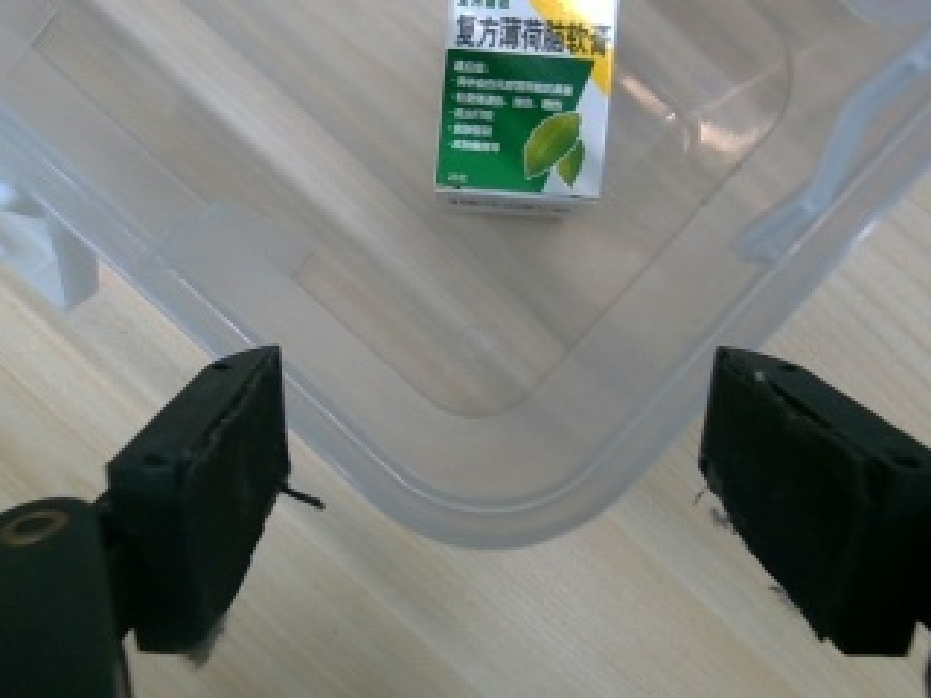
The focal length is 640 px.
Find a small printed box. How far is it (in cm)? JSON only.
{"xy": [530, 47], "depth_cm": 16.8}
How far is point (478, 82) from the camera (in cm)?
16.9
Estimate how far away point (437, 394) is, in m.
0.23
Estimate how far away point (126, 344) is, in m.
0.23
